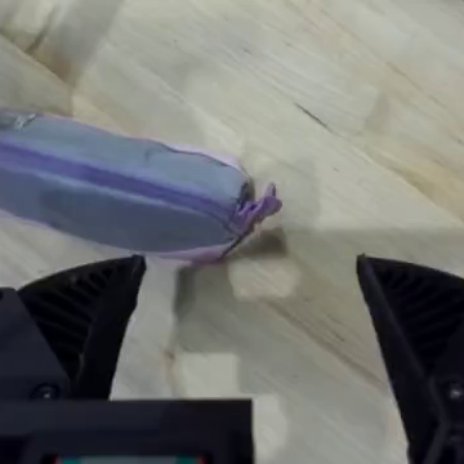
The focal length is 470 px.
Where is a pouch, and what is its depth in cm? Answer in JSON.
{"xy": [154, 197], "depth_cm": 27.2}
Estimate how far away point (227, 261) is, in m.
0.358
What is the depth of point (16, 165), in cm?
27.2
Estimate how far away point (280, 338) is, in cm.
35.4
